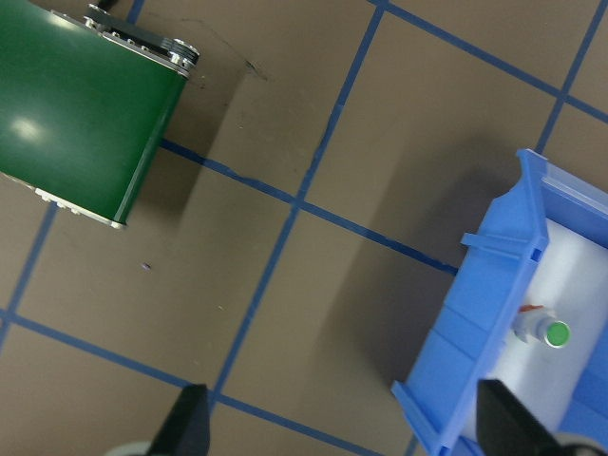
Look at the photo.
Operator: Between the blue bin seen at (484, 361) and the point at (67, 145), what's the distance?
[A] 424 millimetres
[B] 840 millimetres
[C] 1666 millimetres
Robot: [A]
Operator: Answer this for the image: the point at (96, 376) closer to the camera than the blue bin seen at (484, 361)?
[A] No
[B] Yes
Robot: [A]
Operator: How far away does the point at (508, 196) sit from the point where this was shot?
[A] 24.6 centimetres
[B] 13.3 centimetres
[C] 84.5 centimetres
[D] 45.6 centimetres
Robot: [D]
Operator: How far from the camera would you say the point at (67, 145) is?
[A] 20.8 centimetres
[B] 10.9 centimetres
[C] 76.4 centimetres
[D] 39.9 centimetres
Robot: [D]
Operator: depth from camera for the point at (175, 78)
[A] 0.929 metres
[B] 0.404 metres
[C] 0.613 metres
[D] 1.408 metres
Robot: [B]
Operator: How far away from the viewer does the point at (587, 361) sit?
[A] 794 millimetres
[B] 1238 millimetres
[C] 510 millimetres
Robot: [C]
